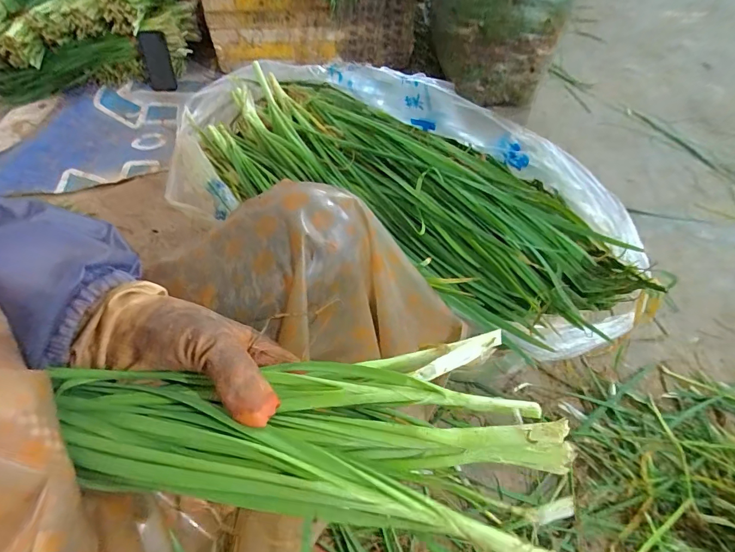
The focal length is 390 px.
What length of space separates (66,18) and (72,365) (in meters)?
1.224

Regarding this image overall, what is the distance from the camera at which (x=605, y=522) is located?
553 millimetres

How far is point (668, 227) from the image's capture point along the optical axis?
881 millimetres

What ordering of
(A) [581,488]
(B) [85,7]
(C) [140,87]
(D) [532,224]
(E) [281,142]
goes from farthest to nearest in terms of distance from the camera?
(C) [140,87], (B) [85,7], (A) [581,488], (E) [281,142], (D) [532,224]

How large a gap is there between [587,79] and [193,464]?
144.6cm

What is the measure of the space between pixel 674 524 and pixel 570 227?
1.489 feet

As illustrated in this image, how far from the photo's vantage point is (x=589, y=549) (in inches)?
21.24

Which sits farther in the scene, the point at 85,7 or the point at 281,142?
the point at 85,7

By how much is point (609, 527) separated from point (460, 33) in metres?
1.100

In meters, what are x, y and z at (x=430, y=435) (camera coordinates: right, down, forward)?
(0.030, 0.075, 0.186)

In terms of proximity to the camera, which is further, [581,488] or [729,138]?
[729,138]

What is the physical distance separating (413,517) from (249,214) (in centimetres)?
20.9

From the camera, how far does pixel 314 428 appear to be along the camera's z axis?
0.649 feet

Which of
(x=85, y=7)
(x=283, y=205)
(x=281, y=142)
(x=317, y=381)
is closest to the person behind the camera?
(x=317, y=381)

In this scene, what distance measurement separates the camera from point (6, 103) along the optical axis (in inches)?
41.43

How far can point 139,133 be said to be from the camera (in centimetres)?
103.7

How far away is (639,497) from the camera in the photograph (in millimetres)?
558

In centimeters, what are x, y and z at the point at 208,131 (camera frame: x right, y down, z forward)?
(-22.4, -20.3, 55.1)

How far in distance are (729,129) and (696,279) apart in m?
0.594

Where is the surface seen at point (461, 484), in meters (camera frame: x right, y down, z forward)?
(0.139, 0.306, 0.576)

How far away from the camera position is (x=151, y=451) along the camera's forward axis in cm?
20.6

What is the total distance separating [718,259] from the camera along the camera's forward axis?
822 mm

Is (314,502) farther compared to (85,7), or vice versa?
(85,7)
